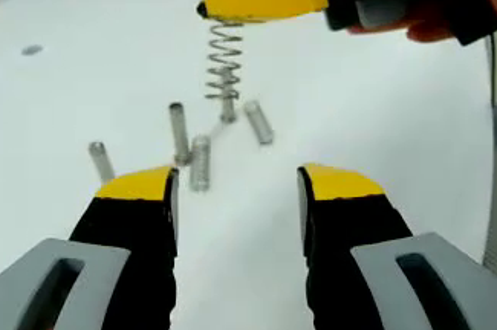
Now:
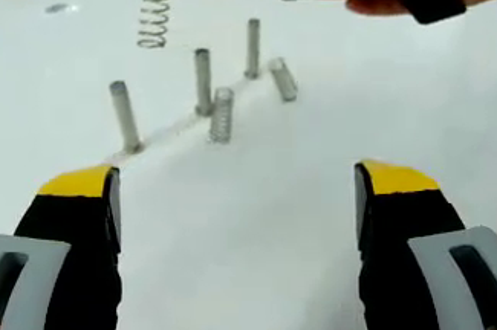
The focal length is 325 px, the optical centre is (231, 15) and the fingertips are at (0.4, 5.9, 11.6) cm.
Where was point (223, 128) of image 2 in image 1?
[202, 176]
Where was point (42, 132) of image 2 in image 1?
[27, 184]
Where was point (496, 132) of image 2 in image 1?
[475, 159]
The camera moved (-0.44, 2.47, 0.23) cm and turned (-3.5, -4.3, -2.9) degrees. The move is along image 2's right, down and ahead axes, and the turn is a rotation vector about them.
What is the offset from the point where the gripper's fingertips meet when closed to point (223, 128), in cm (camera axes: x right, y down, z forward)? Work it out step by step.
Match in image 1: (202, 176)
Lens distortion: too large to triangulate
Estimated depth ≈ 23.7 cm
Right of the camera ≈ -0.6 cm
Down from the camera ≈ 8.6 cm
From the fingertips = (right, down, depth) - fingertips = (-0.6, 8.6, 23.7) - (0.4, 5.9, 11.6) = (-1.0, 2.7, 12.1) cm
Would the fingertips close on that exact spot? no
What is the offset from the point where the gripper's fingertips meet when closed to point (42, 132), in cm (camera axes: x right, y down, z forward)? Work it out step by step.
Match in image 1: (27, 184)
Lens distortion: too large to triangulate
Estimated depth ≈ 22.5 cm
Right of the camera ≈ -15.8 cm
Down from the camera ≈ 9.7 cm
From the fingertips = (right, down, depth) - fingertips = (-15.8, 9.7, 22.5) - (0.4, 5.9, 11.6) = (-16.2, 3.8, 10.9) cm
Would the fingertips close on that exact spot? no
